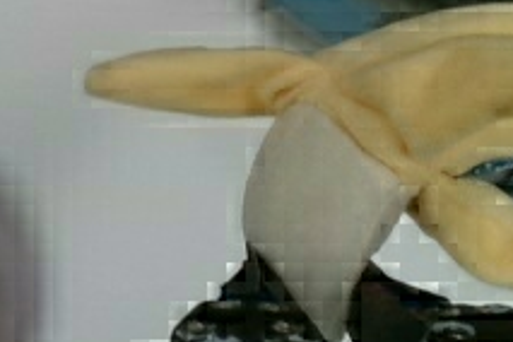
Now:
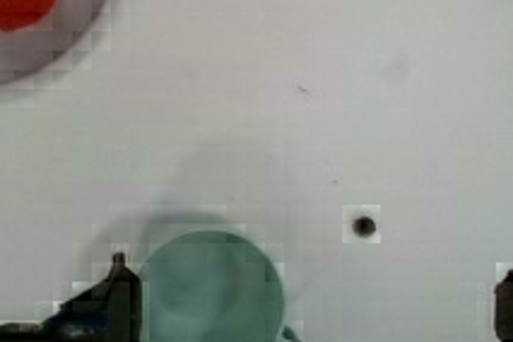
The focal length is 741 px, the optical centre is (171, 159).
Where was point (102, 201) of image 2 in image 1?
out of view
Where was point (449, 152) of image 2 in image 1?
out of view
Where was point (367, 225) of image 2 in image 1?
out of view
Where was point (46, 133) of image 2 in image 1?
out of view
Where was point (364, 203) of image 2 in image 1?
out of view
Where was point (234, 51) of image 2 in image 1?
out of view
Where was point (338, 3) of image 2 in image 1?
out of view
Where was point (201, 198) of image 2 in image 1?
out of view
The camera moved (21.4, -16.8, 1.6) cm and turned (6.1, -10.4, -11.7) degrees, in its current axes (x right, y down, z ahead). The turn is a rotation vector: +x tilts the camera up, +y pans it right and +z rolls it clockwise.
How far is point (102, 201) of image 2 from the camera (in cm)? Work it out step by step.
Match in image 1: out of view, so can't triangulate
Depth by eye ~ 52.3 cm
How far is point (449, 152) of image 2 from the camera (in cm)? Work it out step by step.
Match in image 1: out of view, so can't triangulate
Depth by eye ~ 51.6 cm
